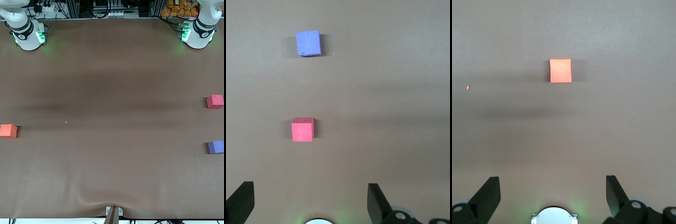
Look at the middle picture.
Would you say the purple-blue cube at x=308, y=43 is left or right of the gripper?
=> left
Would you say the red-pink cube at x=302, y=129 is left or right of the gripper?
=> left
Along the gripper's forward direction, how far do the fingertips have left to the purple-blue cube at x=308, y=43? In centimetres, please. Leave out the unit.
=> 36.9
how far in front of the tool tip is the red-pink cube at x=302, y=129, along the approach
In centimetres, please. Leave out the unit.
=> 41.7
